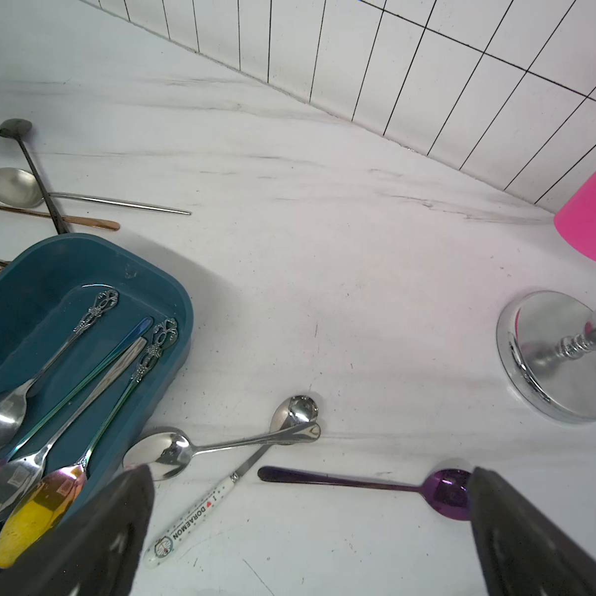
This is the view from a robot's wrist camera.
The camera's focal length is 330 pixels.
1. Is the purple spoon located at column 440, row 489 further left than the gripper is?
No
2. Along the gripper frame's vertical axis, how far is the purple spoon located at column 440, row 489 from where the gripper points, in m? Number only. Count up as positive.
-0.194
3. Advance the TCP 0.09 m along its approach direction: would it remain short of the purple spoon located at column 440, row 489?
Yes
